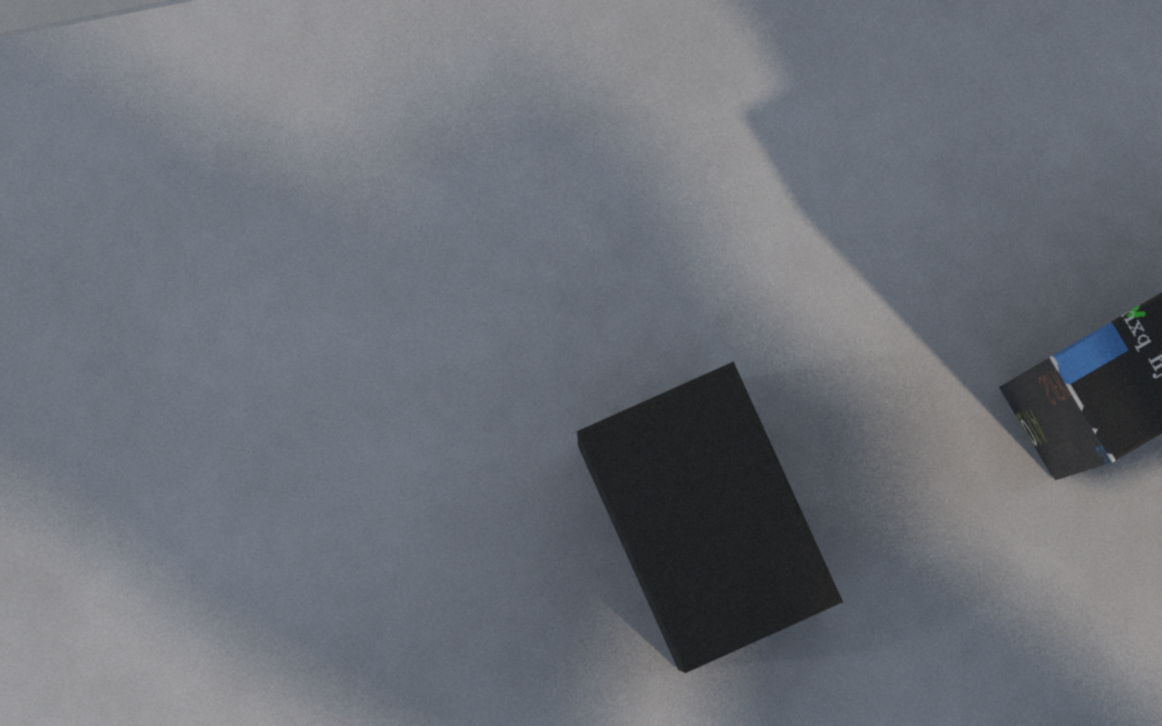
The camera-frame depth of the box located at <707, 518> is 610 mm.
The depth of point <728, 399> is 613 mm.
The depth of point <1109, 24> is 675 mm.
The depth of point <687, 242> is 669 mm.
